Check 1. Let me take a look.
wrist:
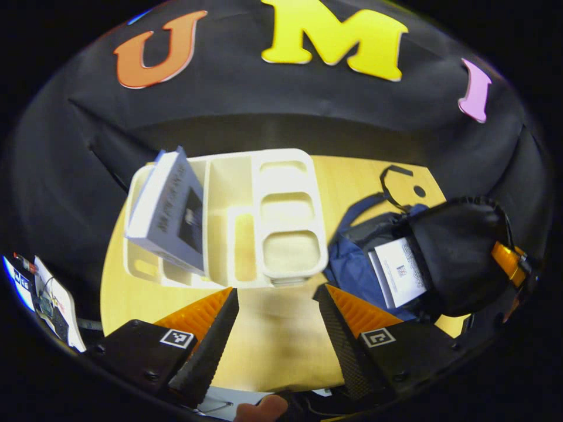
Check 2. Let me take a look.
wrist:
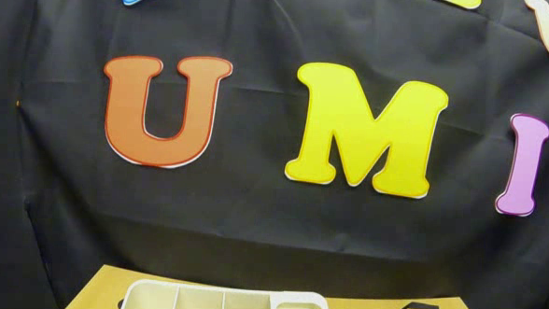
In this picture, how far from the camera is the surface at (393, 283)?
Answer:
Roughly 66.6 centimeters
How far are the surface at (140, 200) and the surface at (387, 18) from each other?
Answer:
Roughly 71.4 centimeters
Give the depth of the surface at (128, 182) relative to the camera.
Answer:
Roughly 61.2 centimeters
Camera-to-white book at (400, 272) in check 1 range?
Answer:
Roughly 30.5 centimeters
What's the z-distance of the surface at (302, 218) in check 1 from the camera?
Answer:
Roughly 25.7 centimeters
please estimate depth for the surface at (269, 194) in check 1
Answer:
Roughly 26.5 centimeters
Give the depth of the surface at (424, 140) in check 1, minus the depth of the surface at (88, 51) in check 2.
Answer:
-12.3 centimeters
